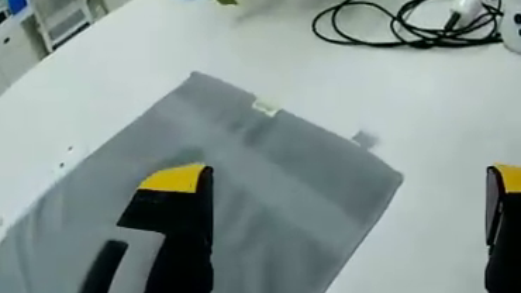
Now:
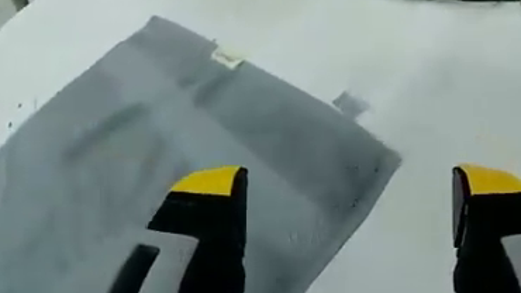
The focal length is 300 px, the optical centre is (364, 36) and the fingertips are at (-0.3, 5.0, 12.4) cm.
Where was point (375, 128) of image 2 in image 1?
[385, 156]
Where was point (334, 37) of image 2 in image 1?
[350, 87]
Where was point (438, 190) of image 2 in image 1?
[434, 208]
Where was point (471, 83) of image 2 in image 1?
[460, 118]
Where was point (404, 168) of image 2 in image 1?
[407, 186]
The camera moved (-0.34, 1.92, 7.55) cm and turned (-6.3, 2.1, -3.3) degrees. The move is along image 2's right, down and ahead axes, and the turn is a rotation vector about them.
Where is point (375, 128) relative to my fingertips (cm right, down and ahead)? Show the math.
In image 1: (385, 156)
Lens distortion: small
With the camera's turn undone = (385, 156) rotated by (6.3, -2.1, 3.3) degrees = (368, 120)
Shift in y = 120 − 128 = -8 px, too small to triangulate
Estimated depth ≈ 20.5 cm
Right of the camera ≈ 0.8 cm
Down from the camera ≈ 6.5 cm
Offset = (right, down, depth) − fingertips = (0.8, 6.5, 20.5) − (-0.3, 5.0, 12.4) = (1.1, 1.5, 8.1) cm
Between the fingers? no
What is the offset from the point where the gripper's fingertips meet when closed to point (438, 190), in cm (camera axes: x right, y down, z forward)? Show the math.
In image 1: (434, 208)
Lens distortion: too large to triangulate
Estimated depth ≈ 16.5 cm
Right of the camera ≈ 4.7 cm
Down from the camera ≈ 9.6 cm
Offset = (right, down, depth) − fingertips = (4.7, 9.6, 16.5) − (-0.3, 5.0, 12.4) = (5.0, 4.6, 4.1) cm
Between the fingers? no
